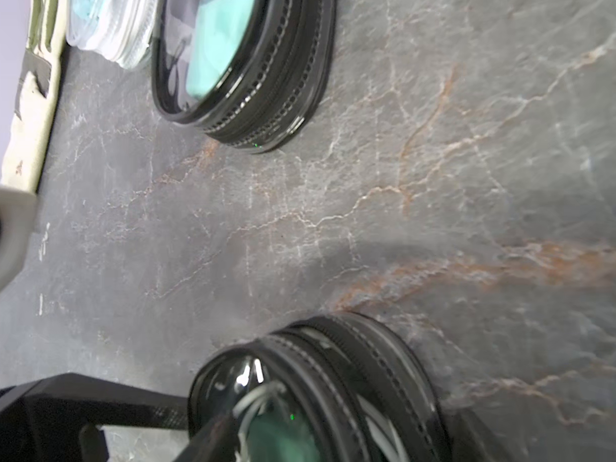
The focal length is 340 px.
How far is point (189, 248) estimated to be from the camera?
0.191 meters

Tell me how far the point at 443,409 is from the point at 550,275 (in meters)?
0.047

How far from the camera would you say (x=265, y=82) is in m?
0.123

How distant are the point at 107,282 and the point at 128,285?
0.033 metres

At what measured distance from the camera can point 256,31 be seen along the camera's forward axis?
0.114 meters

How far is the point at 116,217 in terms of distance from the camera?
0.835 feet

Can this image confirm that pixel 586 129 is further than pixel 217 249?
No

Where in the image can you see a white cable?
(258, 394)

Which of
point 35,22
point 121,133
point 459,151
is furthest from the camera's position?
point 35,22

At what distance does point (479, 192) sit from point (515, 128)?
1.9 cm

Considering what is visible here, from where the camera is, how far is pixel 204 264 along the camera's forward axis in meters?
0.181

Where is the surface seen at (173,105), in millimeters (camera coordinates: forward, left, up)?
(143, 53, 47)

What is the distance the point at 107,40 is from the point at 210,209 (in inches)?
4.99

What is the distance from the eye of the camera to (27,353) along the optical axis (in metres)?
0.352

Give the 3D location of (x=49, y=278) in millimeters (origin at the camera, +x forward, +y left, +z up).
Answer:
(334, 235, -41)

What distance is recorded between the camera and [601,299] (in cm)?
7.5

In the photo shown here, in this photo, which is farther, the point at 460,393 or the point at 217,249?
the point at 217,249

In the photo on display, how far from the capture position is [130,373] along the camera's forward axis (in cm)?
22.1
